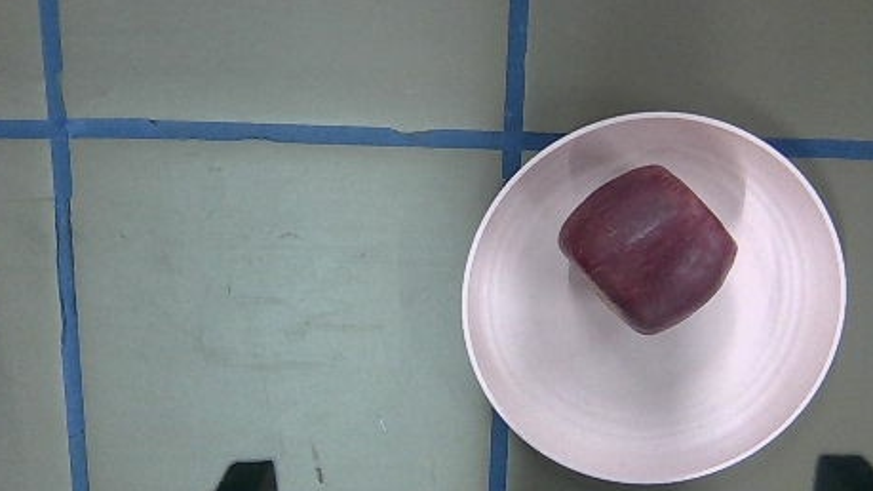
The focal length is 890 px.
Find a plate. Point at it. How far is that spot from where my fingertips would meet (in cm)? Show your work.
Where the fingertips would meet: pixel (543, 481), depth: about 15.9 cm
Plate: pixel (626, 406), depth: about 49.3 cm
Forward = object depth - fingertip depth = 49.3 - 15.9 = 33.4 cm
Right of the fingertips: about 7.0 cm
Down from the fingertips: about 4.0 cm
Distance = sqrt(forward^2 + right^2 + down^2) = sqrt(33.4^2 + 7.0^2 + 4.0^2) = 34.4 cm
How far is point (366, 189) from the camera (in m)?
0.473
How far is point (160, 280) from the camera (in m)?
0.485
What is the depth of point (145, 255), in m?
0.481
